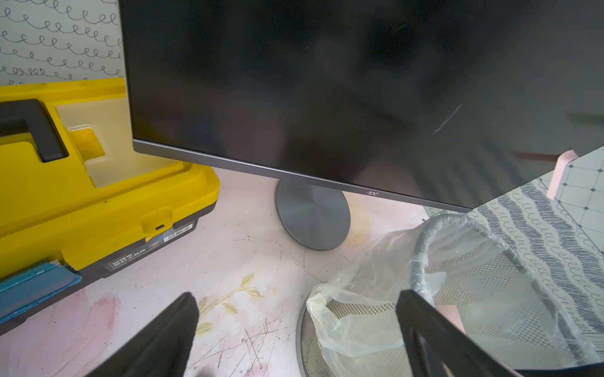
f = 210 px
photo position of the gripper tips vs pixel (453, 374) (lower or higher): Higher.
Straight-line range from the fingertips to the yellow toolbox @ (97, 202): 7.6in.
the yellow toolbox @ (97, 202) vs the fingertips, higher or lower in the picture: Higher.
